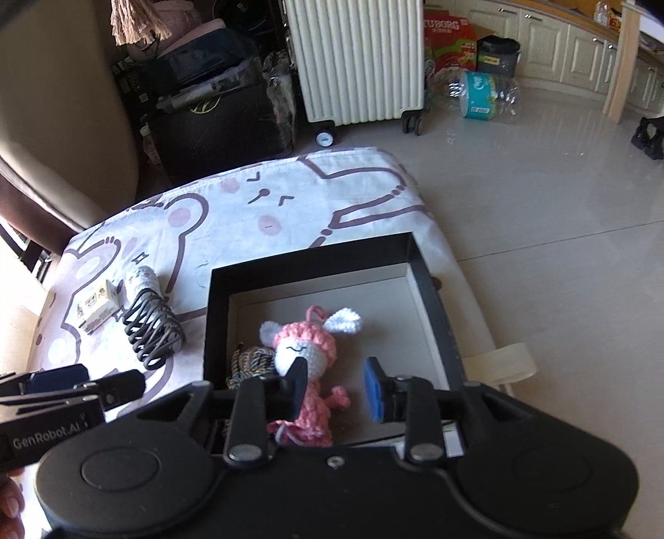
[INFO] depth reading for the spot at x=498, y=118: 0.840 metres
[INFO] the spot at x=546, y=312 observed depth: 0.476 metres
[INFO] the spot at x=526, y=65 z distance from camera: 1.005 metres
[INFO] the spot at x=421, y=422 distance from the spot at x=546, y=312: 0.548 metres
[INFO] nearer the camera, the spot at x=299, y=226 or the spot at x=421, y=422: the spot at x=421, y=422
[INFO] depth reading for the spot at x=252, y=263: 0.286 metres
